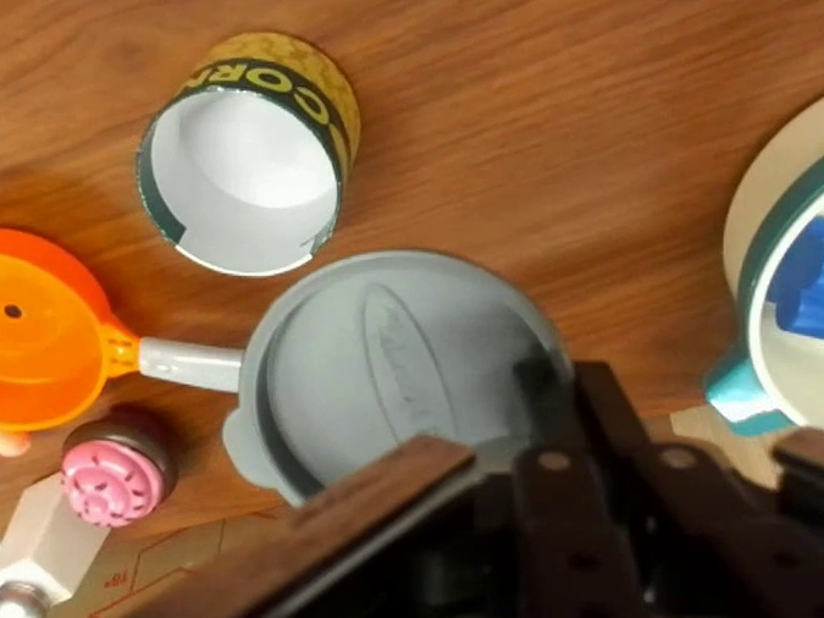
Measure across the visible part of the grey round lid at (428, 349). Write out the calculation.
Physical span ≈ 6.6 cm
Edge pixels: (241, 402), (544, 317)
Span in the image = √((544 − 241)² + (402 − 317)²) = 315 px
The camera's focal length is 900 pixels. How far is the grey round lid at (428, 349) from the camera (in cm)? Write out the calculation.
Depth = focal length × physical span ÷ span in the image = 900 × 6.6 ÷ 315 = 18.9 cm
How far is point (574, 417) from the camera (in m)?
0.145
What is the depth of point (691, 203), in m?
0.324
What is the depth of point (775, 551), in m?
0.100
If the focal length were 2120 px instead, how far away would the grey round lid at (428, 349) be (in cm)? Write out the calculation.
Depth = focal length × physical span ÷ span in the image = 2120 × 6.6 ÷ 315 = 44.4 cm
